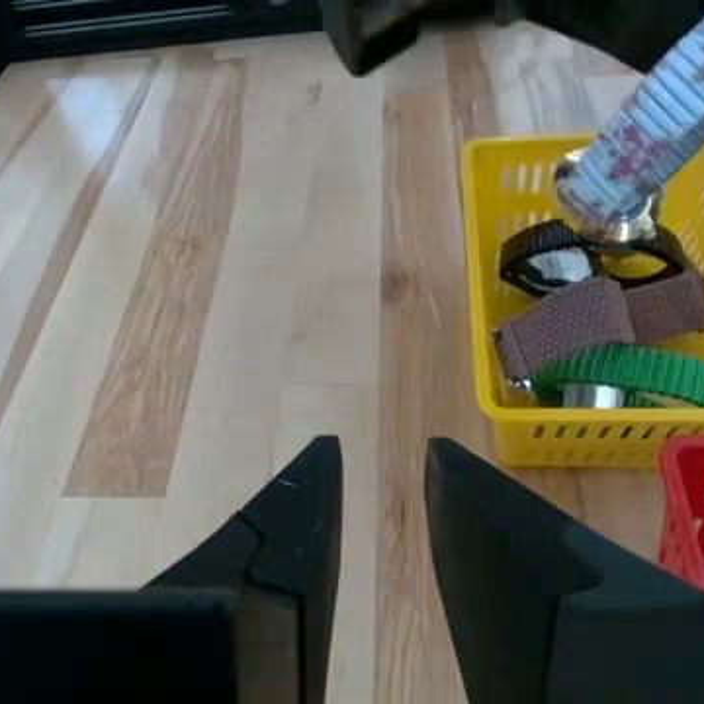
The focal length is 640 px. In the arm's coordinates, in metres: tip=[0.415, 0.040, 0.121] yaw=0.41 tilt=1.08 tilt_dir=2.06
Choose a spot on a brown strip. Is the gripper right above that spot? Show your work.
Brown strip: at (587, 321)
Where the gripper would land: (408, 671)
Offset right in the image ≈ 0.068 m
Offset up in the image ≈ 0.089 m
Image right, in the arm's axes = (cos(yaw), sin(yaw)) = (cos(0.41), sin(0.41)) = (0.917, 0.399)
Image up, in the arm's axes = (-sin(yaw), cos(yaw)) = (-0.399, 0.917)
Move = offset right · image right + offset up · image up = 0.068 · (0.917, 0.399) + 0.089 · (-0.399, 0.917) = (0.027, 0.109) m
Target = tip + move = (0.415, 0.040) + (0.027, 0.109) = (0.442, 0.149) m
Length of the move = √(0.027² + 0.109²) = 0.112 m
Lined up (within 0.02 m)? 0.112 ≥ 0.02, so no
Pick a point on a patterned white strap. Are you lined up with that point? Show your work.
Patterned white strap: at (667, 118)
Where the gripper would land: (408, 671)
Offset right in the image ≈ 0.087 m
Offset up in the image ≈ 0.115 m
Image right, in the arm's axes = (cos(yaw), sin(yaw)) = (cos(0.41), sin(0.41)) = (0.917, 0.399)
Image up, in the arm's axes = (-sin(yaw), cos(yaw)) = (-0.399, 0.917)
Move = offset right · image right + offset up · image up = 0.087 · (0.917, 0.399) + 0.115 · (-0.399, 0.917) = (0.034, 0.140) m
Target = tip + move = (0.415, 0.040) + (0.034, 0.140) = (0.449, 0.180) m
Length of the move = √(0.034² + 0.140²) = 0.144 m
Lined up (within 0.02 m)? 0.144 ≥ 0.02, so no
